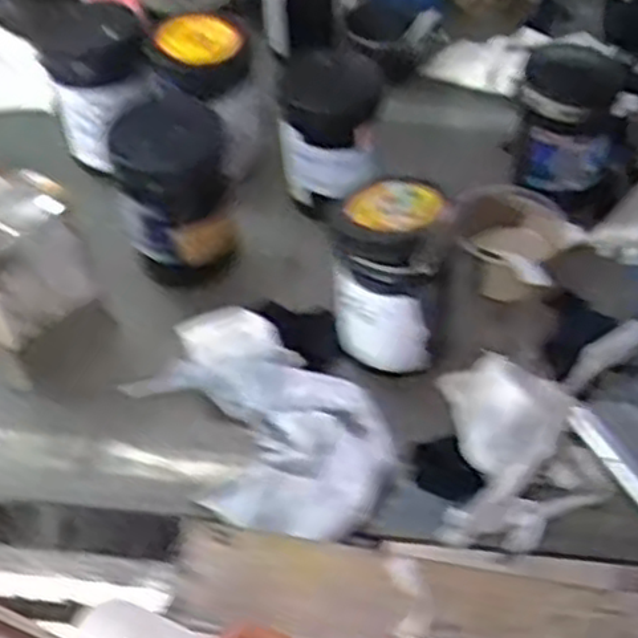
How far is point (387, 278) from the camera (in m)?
0.751
